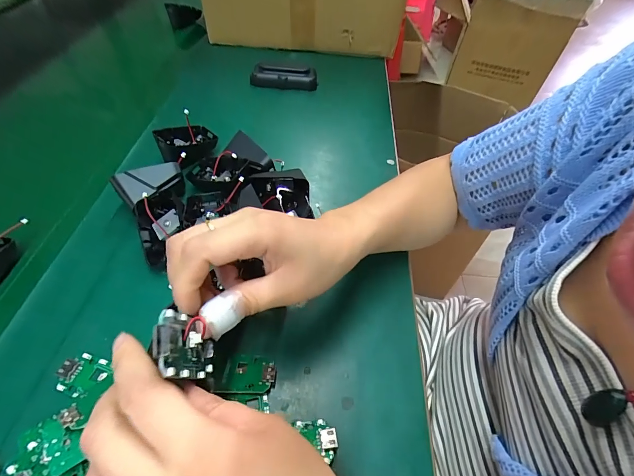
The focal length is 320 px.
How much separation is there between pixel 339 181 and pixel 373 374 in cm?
23.3

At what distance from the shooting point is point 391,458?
0.227 m

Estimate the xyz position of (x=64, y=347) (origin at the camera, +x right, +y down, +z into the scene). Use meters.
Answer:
(-0.203, 0.088, 0.257)

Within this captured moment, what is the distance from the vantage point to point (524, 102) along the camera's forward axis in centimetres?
216.1

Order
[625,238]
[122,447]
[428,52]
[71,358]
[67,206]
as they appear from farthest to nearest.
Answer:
1. [428,52]
2. [67,206]
3. [71,358]
4. [122,447]
5. [625,238]

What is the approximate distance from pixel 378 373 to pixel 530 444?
0.363 ft

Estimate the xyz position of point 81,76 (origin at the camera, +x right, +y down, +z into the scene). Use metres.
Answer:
(-0.880, -0.602, 1.200)

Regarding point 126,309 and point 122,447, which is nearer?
point 122,447

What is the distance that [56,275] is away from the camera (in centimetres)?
29.2

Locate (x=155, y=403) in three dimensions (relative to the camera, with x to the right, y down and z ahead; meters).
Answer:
(-0.065, 0.067, 0.129)

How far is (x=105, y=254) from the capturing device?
0.309 m

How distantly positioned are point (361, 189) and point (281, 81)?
25.7 cm

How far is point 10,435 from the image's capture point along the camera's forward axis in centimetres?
22.0

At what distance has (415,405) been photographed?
25.4cm

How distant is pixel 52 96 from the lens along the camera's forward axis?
1.183 meters

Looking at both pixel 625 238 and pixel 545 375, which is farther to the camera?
pixel 545 375

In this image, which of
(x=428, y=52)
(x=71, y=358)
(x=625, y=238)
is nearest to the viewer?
(x=625, y=238)

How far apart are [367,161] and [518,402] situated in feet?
1.024

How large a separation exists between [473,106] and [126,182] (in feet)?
3.500

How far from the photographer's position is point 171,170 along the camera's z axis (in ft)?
1.123

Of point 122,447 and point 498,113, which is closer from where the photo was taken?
point 122,447

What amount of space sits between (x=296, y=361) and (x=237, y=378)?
0.158 feet

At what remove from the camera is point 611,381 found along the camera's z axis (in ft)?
0.587
